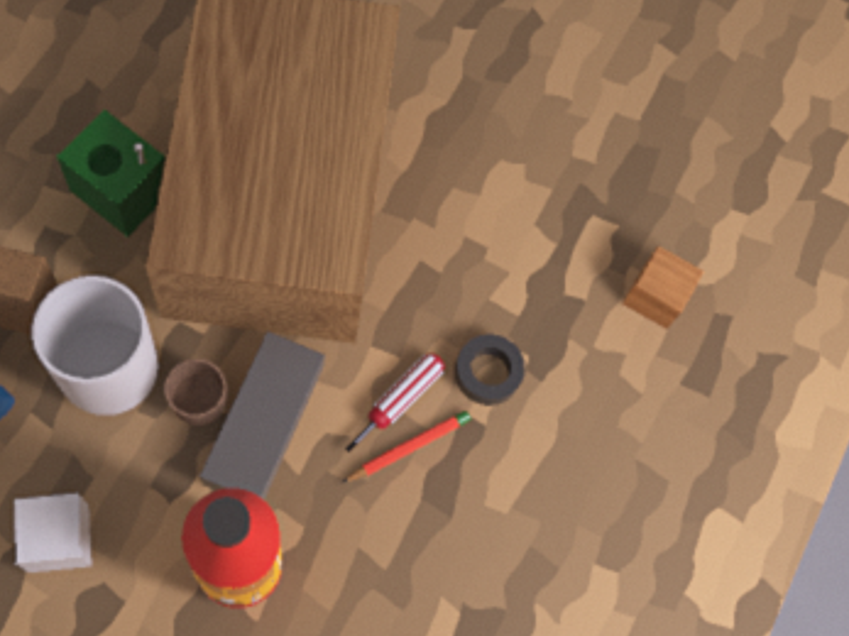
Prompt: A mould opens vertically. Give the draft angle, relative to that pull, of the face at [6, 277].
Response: 89 deg

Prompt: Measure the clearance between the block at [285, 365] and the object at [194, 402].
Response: 0.8 cm

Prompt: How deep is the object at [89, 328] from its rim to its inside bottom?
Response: 8.9 cm

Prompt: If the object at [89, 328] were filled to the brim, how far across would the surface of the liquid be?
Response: 7.6 cm

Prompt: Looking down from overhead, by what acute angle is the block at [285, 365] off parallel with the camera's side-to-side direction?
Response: 69 deg

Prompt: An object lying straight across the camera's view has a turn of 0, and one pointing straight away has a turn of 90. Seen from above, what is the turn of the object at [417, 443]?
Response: 30 deg

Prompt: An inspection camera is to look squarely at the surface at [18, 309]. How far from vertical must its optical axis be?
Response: 90 deg

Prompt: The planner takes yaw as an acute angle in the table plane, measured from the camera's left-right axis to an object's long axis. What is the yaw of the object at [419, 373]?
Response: 48 deg

